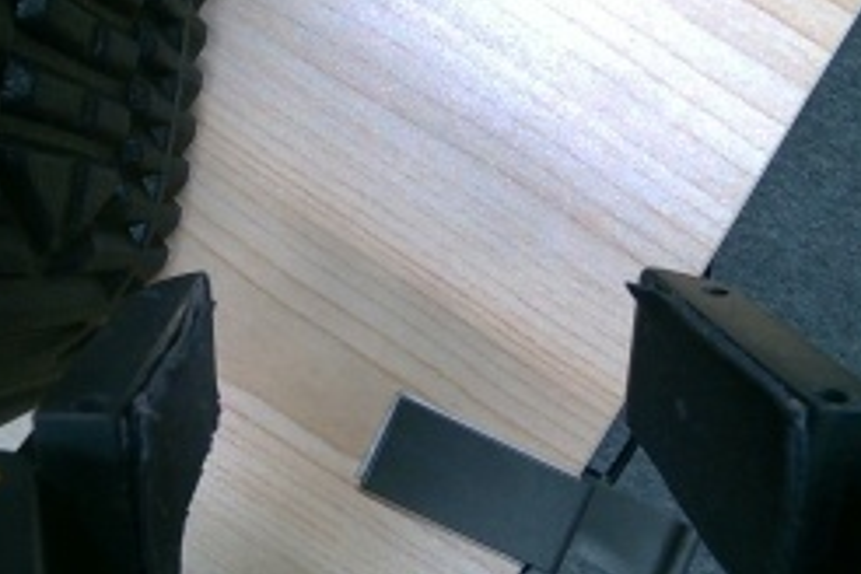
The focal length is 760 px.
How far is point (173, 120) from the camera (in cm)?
14.2
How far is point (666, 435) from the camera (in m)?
0.094
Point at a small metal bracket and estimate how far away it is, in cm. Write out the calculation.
Pixel: (537, 512)
Opposite edges: (507, 556), (547, 466)
Size in the image = √((547 - 507)² + (556 - 466)²) = 98 px
Actual size ≈ 2.0 cm
Depth = focal length × actual size / size in the image = 760 × 2.0 / 98 = 15.5 cm
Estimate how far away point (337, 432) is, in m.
0.157
